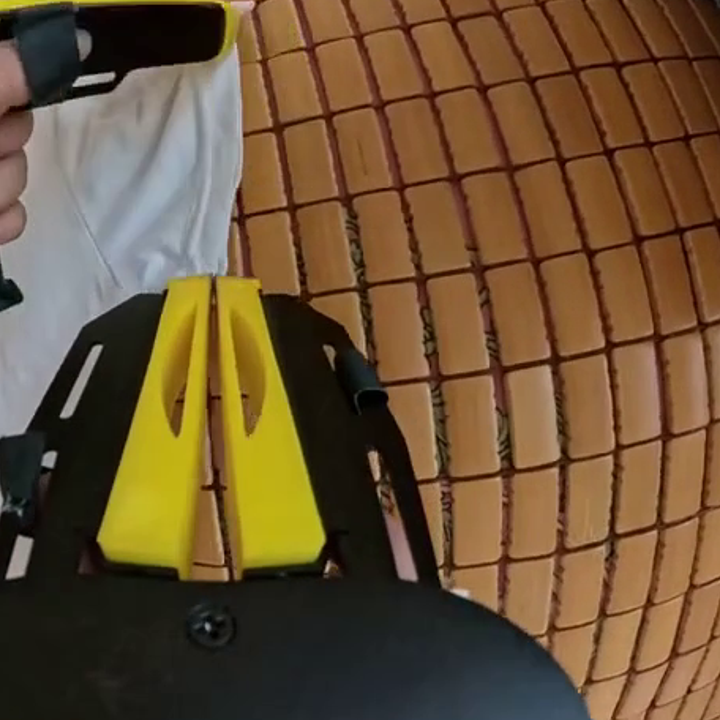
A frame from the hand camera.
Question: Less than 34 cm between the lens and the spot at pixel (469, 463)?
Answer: Yes

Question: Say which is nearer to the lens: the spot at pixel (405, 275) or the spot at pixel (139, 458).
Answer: The spot at pixel (139, 458)

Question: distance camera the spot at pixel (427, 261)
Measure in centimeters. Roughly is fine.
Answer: About 18 cm

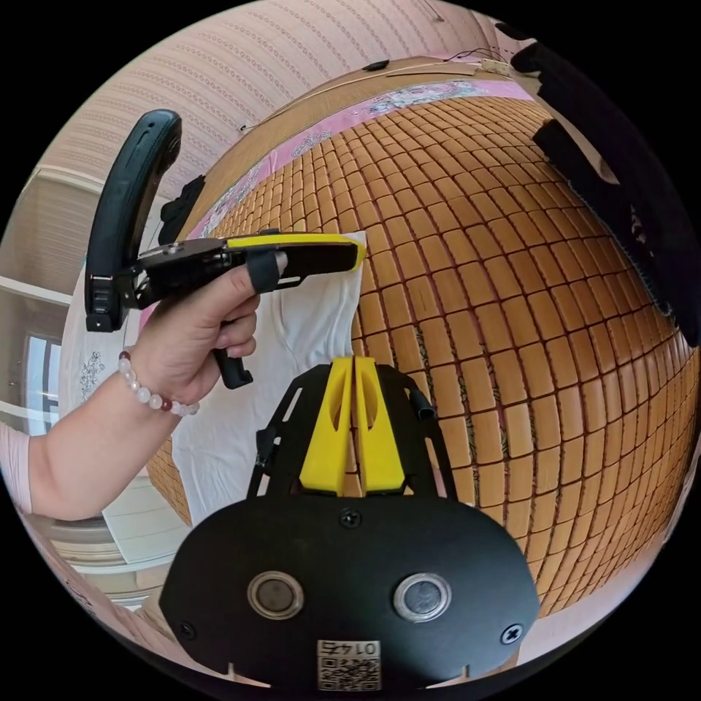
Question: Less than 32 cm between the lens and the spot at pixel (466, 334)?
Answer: Yes

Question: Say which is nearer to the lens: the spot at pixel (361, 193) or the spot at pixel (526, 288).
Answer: The spot at pixel (526, 288)

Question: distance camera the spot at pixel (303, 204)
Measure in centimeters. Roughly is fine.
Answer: About 24 cm

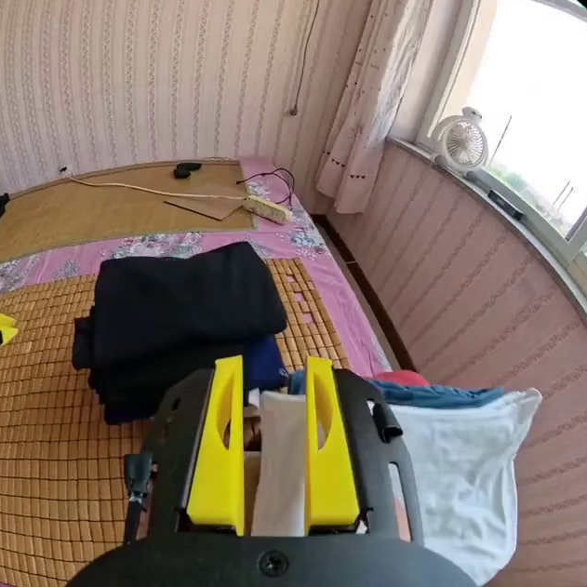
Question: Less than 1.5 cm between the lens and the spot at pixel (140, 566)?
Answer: No

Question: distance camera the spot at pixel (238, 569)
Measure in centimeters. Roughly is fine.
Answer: About 3 cm

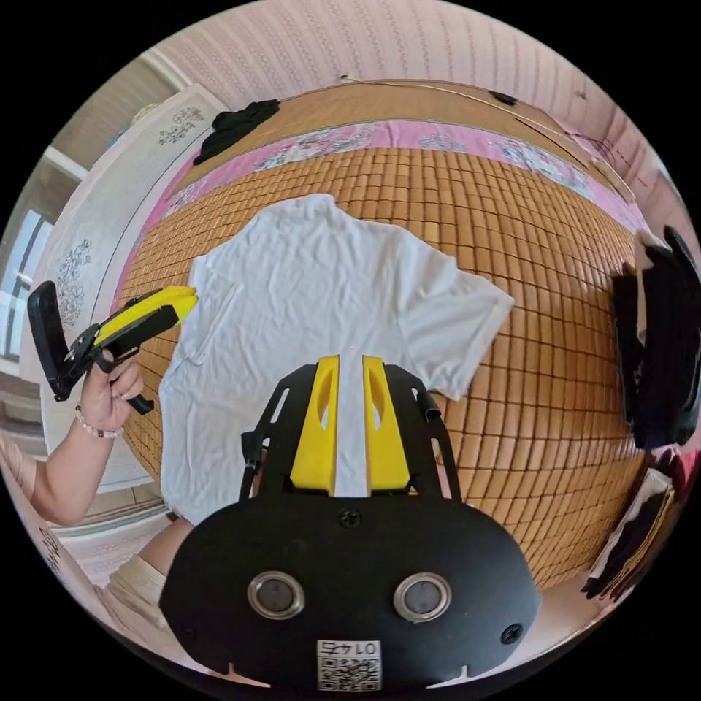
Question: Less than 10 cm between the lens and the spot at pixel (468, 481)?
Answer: No

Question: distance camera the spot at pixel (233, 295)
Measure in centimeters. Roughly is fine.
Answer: About 28 cm

